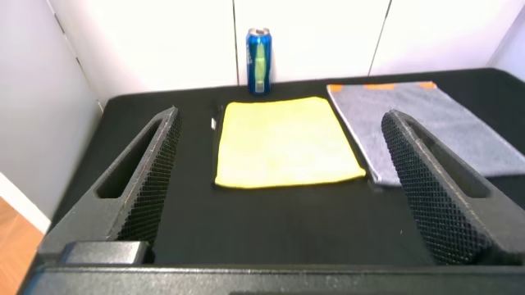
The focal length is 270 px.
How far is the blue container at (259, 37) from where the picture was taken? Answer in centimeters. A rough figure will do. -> That's 65 centimeters.
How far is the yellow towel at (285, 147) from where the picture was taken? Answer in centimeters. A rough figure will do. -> That's 59 centimeters.
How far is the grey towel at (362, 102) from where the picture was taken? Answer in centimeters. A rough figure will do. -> That's 72 centimeters.
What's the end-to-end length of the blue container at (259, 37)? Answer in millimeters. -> 166 millimeters, roughly.
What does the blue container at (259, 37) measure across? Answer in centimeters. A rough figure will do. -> About 6 centimeters.
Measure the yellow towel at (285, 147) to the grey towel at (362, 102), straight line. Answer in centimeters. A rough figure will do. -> Straight line: 29 centimeters.
